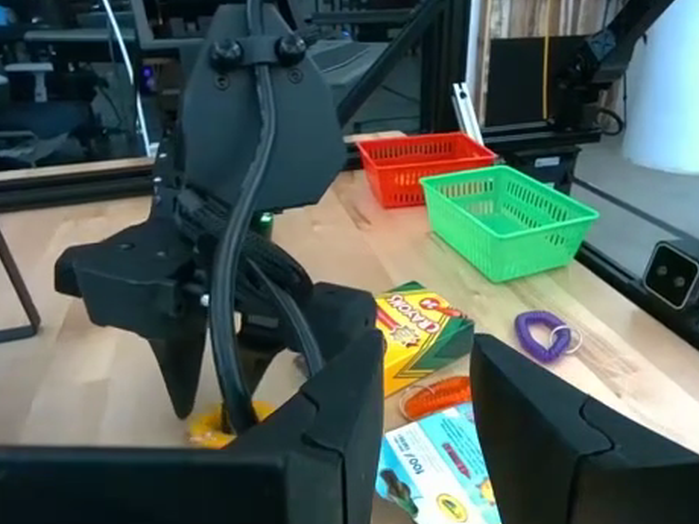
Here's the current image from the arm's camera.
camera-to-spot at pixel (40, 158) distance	2473 mm
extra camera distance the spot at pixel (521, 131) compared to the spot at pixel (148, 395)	474 mm
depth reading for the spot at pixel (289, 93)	197 mm
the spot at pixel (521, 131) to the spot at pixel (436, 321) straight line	582 mm
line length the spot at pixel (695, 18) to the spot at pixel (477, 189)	2621 mm
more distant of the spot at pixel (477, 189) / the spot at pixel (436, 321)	The spot at pixel (477, 189)
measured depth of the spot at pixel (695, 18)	2336 mm
